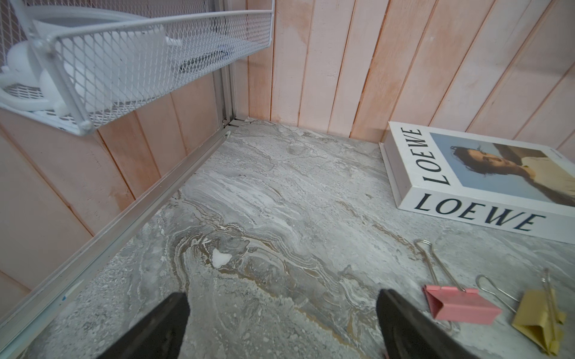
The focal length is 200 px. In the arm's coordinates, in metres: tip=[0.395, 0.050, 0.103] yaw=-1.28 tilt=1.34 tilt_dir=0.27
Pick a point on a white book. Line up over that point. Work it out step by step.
White book: at (494, 182)
Spot straight below the gripper: (274, 351)
Offset right in the image ≈ 0.279 m
Offset up in the image ≈ 0.158 m
Image right, in the arm's axes = (cos(yaw), sin(yaw)) = (cos(-1.28), sin(-1.28)) = (0.287, -0.958)
Image up, in the arm's axes = (-sin(yaw), cos(yaw)) = (0.958, 0.287)
Move = offset right · image right + offset up · image up = 0.279 · (0.287, -0.958) + 0.158 · (0.958, 0.287) = (0.231, -0.222) m
New position = tip + move = (0.395, 0.050) + (0.231, -0.222) = (0.626, -0.172) m
Distance to move = √(0.231² + (-0.222)²) = 0.320 m
Already lined up (within 0.02 m)? 0.320 ≥ 0.02, so no
